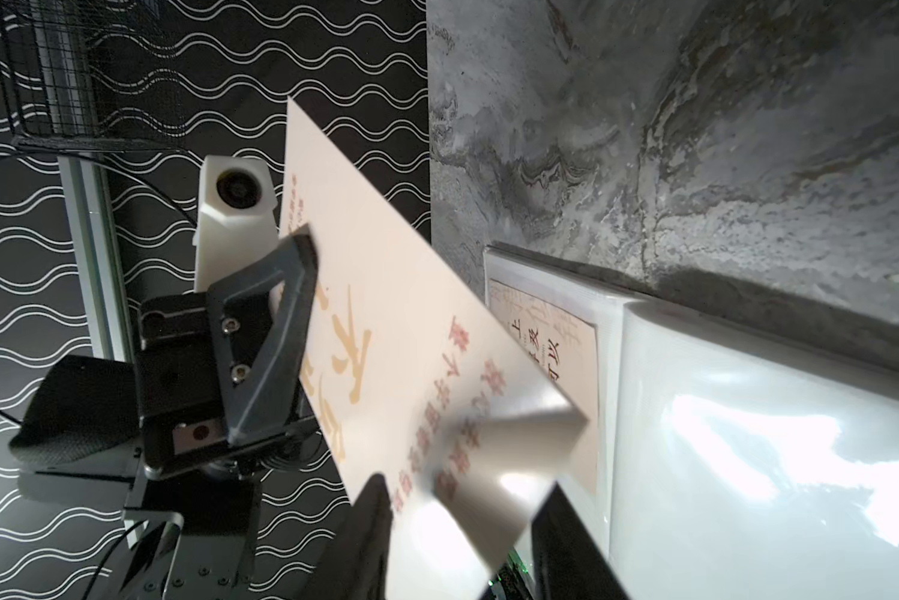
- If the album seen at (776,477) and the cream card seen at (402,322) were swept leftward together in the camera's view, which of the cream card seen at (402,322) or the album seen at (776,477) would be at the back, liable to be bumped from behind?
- The album
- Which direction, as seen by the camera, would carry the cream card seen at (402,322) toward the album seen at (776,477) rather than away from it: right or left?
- Right
